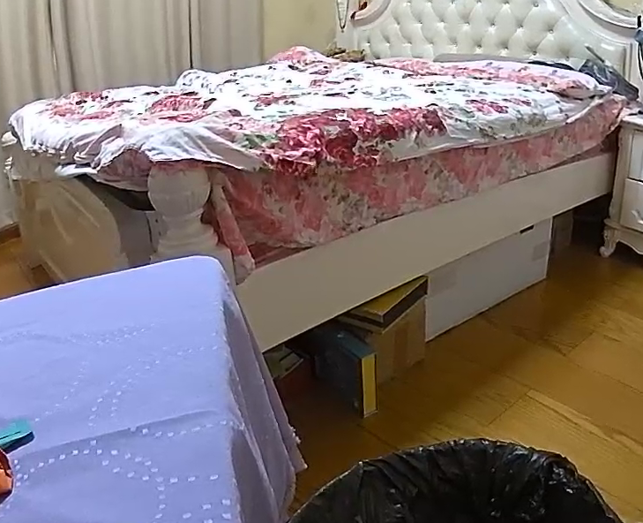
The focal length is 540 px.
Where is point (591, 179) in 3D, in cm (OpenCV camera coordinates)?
(91.6, -32.0, 172.1)

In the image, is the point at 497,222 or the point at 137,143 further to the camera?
the point at 497,222

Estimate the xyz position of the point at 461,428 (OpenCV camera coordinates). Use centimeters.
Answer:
(30.0, 35.3, 110.1)

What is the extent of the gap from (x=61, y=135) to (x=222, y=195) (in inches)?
26.76

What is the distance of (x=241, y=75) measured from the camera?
7.485ft

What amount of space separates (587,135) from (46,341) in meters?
1.63

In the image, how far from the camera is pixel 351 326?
1.18 meters

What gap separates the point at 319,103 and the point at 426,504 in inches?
33.93

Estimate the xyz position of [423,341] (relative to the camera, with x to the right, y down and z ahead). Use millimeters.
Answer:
(254, 196, 1326)

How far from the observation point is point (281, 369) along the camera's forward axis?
3.943 ft

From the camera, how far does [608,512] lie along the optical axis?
0.34 meters

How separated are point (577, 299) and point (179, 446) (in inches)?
62.08

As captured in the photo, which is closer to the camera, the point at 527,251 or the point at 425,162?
the point at 425,162

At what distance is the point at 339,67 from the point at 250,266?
1.59 metres

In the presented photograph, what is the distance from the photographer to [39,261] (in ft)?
7.31

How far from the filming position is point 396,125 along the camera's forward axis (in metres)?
1.04

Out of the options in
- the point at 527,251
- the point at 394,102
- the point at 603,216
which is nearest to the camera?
the point at 394,102

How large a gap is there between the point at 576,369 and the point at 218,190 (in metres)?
0.99

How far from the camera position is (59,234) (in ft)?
5.36

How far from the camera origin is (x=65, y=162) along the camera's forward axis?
1158 millimetres

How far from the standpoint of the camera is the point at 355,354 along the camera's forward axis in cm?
112.5

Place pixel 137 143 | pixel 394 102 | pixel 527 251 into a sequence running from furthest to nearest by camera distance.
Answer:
pixel 527 251, pixel 394 102, pixel 137 143

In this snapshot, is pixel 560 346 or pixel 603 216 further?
pixel 603 216
